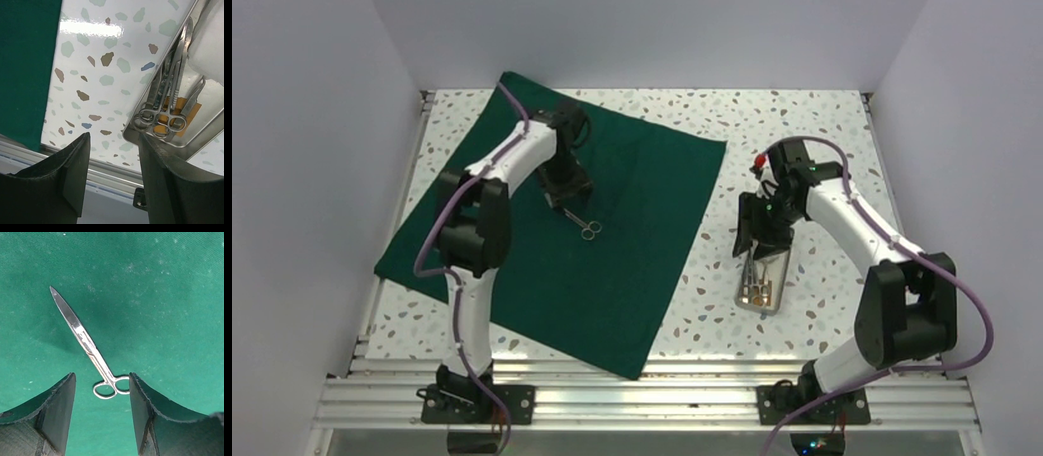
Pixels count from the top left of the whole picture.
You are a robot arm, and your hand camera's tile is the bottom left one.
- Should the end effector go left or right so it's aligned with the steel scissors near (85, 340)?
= left
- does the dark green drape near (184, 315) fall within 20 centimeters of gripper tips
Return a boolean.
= True
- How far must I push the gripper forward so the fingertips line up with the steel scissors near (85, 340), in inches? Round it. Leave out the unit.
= 1
